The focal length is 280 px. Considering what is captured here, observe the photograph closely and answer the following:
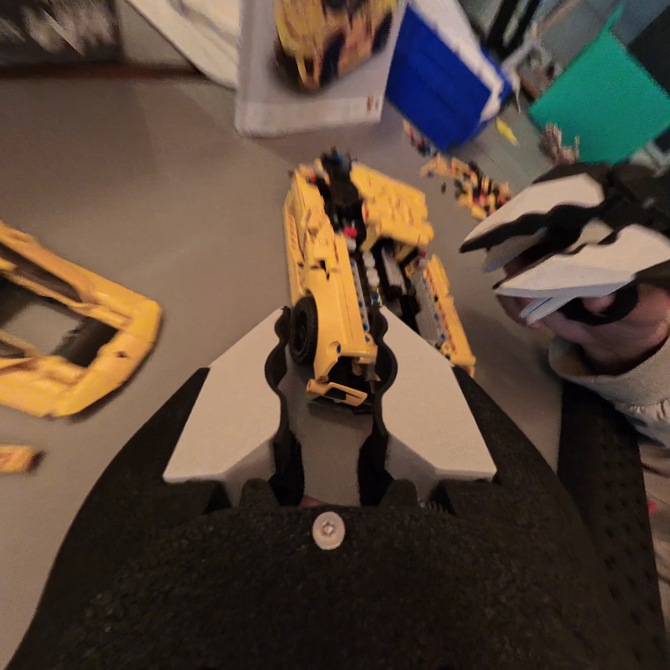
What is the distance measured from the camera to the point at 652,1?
390.5 centimetres

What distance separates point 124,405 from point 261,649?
13.7 centimetres

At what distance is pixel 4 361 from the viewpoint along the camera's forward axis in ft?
0.38

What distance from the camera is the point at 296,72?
262 mm

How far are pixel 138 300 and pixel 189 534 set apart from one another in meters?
0.14

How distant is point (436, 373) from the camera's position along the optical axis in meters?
0.09

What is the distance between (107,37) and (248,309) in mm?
236

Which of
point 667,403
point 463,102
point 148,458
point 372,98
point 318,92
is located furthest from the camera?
point 463,102

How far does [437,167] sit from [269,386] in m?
0.49

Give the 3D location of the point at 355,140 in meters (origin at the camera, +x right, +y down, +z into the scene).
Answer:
(0.026, -0.252, 0.364)

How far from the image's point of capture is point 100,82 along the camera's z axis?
0.706ft

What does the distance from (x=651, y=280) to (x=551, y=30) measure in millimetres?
7393

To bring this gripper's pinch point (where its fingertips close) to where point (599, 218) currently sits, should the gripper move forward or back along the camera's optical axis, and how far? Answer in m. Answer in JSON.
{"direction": "forward", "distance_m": 0.027}

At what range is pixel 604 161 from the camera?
1.06 metres

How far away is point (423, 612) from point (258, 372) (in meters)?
0.07

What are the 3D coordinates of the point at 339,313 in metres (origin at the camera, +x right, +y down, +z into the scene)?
(0.002, -0.012, 0.156)

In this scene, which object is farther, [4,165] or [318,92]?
[318,92]

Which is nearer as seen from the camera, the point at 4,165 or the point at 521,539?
the point at 521,539

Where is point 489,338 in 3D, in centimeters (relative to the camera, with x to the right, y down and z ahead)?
(16.8, 0.4, 30.6)

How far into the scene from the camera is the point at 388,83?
18.37 inches

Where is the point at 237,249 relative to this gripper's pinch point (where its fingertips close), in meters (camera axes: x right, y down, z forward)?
(-0.072, -0.049, 0.055)

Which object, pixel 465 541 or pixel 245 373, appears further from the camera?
pixel 245 373

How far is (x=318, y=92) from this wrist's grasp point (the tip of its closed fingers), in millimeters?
290

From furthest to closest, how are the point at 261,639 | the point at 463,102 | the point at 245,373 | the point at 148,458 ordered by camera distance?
the point at 463,102 → the point at 245,373 → the point at 148,458 → the point at 261,639

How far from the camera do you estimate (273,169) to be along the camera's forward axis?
0.870 feet

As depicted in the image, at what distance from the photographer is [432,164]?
435 millimetres

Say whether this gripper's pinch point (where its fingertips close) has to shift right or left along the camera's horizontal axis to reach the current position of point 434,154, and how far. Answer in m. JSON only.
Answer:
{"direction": "right", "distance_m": 0.164}
